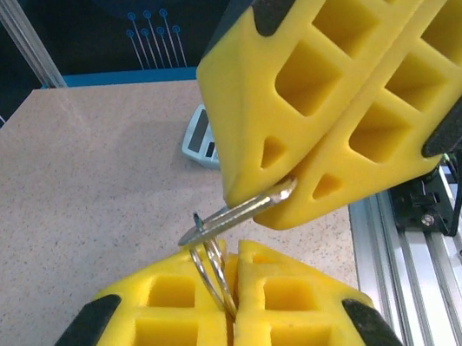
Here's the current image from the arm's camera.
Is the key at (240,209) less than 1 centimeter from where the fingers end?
Nope
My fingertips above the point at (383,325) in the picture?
Yep
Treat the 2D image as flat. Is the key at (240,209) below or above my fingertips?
Above
